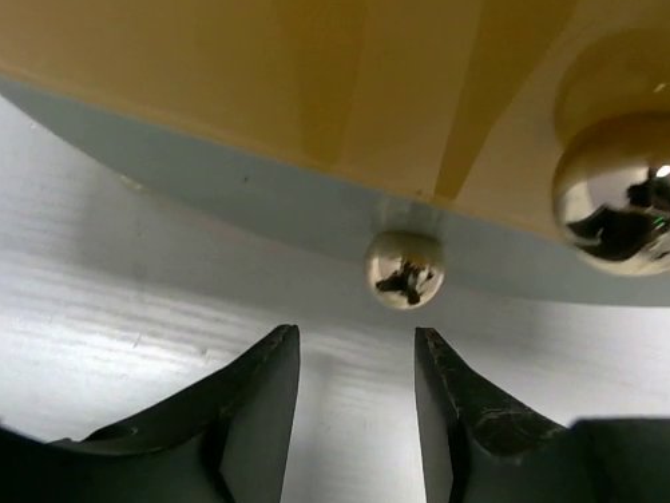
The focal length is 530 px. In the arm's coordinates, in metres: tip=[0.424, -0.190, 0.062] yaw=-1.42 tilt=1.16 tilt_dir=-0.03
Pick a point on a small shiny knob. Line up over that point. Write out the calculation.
Small shiny knob: at (405, 268)
Spot straight below the gripper: (309, 353)
Gap right in the picture ~ 0.008 m
Gap up in the picture ~ 0.017 m
Picture right, in the arm's axes = (cos(yaw), sin(yaw)) = (cos(-1.42), sin(-1.42)) = (0.150, -0.989)
Picture up, in the arm's axes = (-sin(yaw), cos(yaw)) = (0.989, 0.150)
Move = gap right * picture right + gap up * picture up = 0.008 * (0.150, -0.989) + 0.017 * (0.989, 0.150) = (0.018, -0.005) m
New position = tip + move = (0.424, -0.190) + (0.018, -0.005) = (0.442, -0.195) m
Distance to move = sqrt(0.018**2 + (-0.005)**2) = 0.019 m
Lined up before moving (within 0.02 m)? 0.019 < 0.02, so yes
